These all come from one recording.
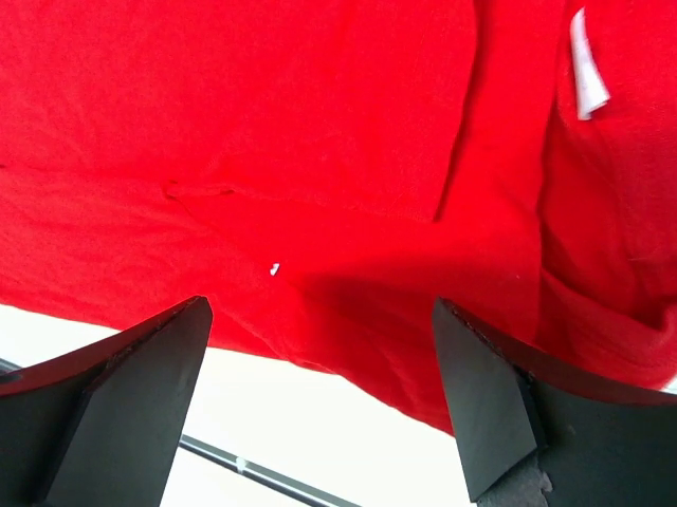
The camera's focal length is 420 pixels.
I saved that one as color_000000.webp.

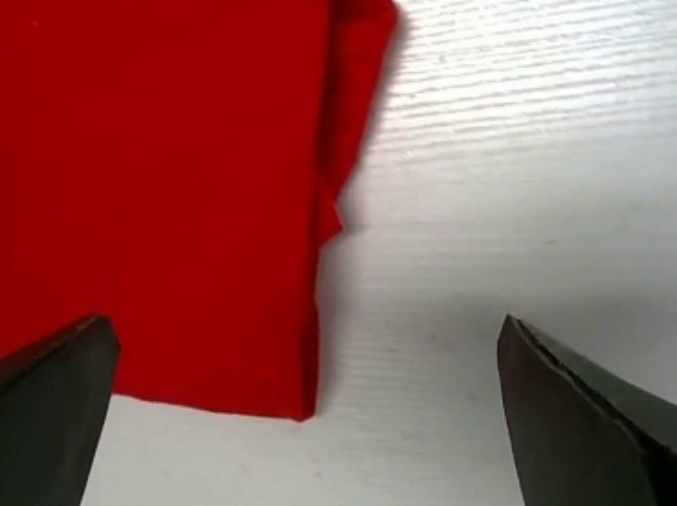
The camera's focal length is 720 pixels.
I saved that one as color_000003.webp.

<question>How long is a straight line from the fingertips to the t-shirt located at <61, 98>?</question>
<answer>Around 193 mm.</answer>
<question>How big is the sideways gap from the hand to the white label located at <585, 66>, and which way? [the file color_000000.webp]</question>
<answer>79 mm to the right.</answer>
